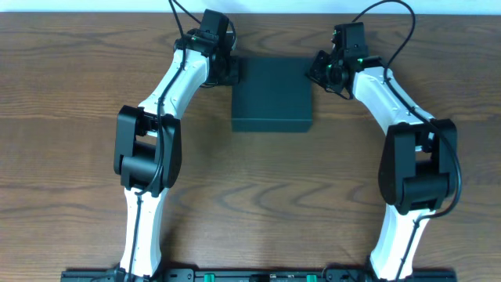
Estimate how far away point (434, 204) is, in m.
0.538
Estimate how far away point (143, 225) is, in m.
0.614
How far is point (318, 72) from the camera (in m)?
0.842
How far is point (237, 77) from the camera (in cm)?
84.4
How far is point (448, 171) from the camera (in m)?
0.516
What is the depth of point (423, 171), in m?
0.524
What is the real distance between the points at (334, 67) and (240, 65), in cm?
21.6
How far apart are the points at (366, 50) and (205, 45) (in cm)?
32.5
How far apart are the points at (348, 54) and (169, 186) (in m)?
0.439
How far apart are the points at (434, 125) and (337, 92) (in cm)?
36.1
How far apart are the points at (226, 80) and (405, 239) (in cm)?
51.1
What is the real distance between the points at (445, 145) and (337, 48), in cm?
33.2
